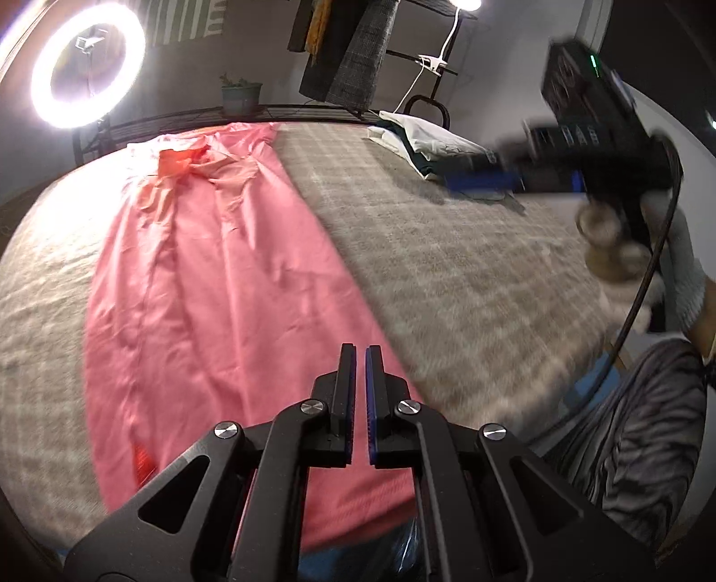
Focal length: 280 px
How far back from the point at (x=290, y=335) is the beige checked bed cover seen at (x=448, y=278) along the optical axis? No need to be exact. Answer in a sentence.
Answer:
The beige checked bed cover seen at (x=448, y=278) is 8 centimeters farther back.
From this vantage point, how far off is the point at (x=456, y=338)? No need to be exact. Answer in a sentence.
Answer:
That's 23 centimeters.
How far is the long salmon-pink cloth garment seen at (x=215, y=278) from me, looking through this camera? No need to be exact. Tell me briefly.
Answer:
Roughly 21 centimeters.
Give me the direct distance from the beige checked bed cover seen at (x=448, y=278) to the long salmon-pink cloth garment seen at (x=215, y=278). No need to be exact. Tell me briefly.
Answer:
Close to 22 centimeters.
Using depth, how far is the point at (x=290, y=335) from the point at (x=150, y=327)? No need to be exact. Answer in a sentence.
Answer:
They're about 11 centimeters apart.
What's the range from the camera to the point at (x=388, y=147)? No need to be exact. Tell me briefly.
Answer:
Around 49 centimeters.
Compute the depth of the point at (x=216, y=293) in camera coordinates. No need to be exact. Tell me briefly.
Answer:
21 centimeters from the camera.
